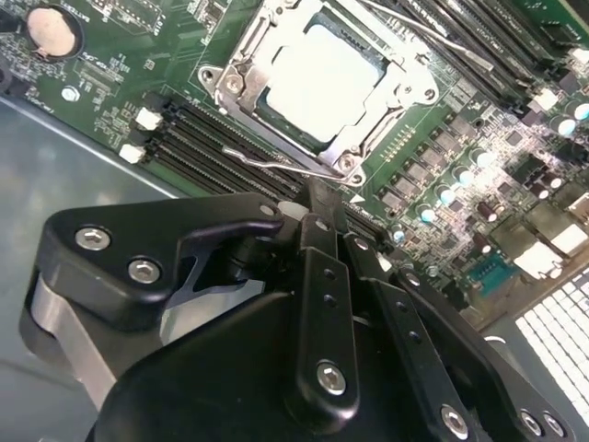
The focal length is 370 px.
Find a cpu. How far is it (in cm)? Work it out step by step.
Position in the image: (321, 77)
Endpoints: (278, 54), (361, 113)
Span in pixels = √((361 - 278)² + (113 - 54)²) = 102 px
Real span ≈ 4.9 cm
Depth = focal length × real span / span in pixels = 370 × 4.9 / 102 = 17.8 cm
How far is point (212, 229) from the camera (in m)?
0.093
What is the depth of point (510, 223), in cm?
21.7
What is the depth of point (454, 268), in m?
0.238
